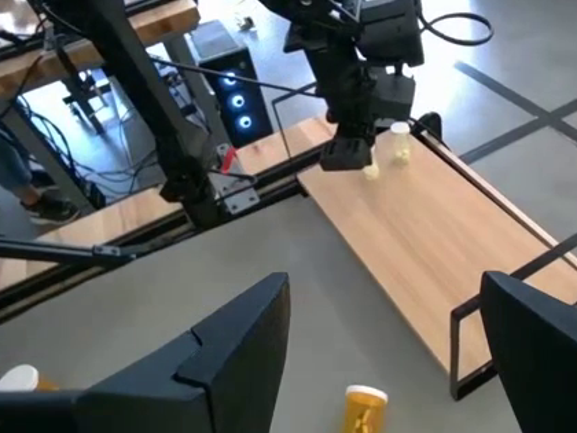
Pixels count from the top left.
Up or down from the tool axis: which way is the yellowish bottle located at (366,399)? down
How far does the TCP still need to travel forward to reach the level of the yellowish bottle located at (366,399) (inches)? around 10.9 inches
